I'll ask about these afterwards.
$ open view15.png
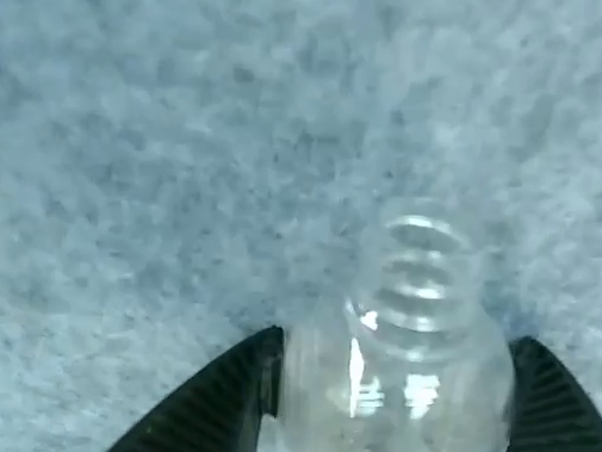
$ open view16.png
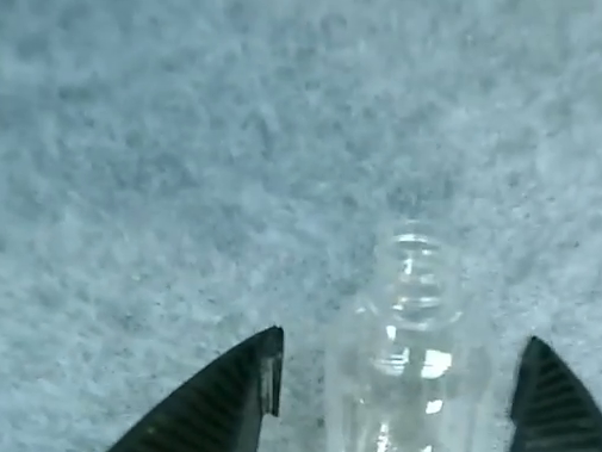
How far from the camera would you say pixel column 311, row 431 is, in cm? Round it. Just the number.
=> 16
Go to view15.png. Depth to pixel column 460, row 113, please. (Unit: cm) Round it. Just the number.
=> 9
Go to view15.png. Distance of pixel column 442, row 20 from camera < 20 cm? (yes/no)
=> yes
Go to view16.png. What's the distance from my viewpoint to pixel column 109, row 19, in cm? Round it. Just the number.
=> 12
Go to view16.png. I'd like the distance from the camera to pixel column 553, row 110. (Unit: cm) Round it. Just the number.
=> 12
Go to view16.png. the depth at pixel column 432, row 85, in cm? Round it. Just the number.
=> 12
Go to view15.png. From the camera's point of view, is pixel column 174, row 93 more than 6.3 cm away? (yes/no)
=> yes
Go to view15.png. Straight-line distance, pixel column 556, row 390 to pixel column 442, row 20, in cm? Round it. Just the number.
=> 7
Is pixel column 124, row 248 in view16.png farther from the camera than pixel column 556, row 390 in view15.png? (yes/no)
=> yes
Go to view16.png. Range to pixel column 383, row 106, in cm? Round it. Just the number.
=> 12
